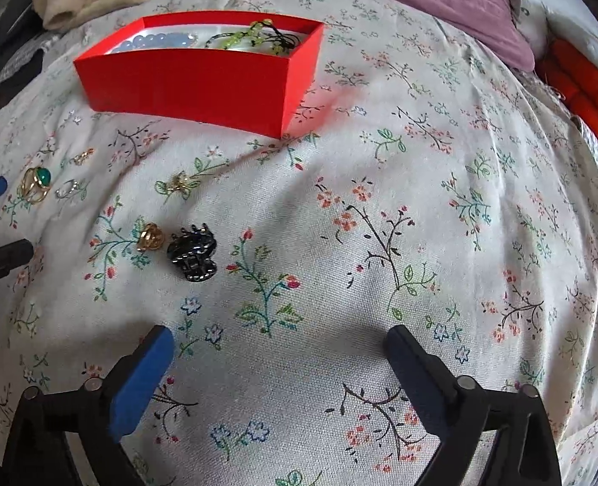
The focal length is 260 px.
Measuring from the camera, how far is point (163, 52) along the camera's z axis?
11.5 cm

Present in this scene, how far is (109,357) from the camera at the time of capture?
0.093m

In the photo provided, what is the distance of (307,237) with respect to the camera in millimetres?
133

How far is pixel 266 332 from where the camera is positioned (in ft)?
0.364

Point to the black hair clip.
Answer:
(194, 254)

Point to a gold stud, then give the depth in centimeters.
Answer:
(149, 237), 12.5 centimeters

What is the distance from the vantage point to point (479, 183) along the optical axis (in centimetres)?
17.2

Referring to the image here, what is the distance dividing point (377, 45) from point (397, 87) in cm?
9.9

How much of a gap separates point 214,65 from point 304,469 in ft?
0.697

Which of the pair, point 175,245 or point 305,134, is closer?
point 175,245

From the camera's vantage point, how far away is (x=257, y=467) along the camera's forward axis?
81 mm

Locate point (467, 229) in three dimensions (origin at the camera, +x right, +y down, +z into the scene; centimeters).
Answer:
(11.3, -1.0, 15.0)

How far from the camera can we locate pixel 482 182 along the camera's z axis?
0.173 metres

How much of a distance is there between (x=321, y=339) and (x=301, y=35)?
21.9 cm

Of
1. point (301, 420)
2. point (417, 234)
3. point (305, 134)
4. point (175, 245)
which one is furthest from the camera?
point (305, 134)

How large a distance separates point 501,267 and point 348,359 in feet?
0.422

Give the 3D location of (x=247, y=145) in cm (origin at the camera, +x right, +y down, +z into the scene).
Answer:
(-3.3, -6.3, 15.8)

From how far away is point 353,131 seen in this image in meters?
0.165

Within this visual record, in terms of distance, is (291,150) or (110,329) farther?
(291,150)
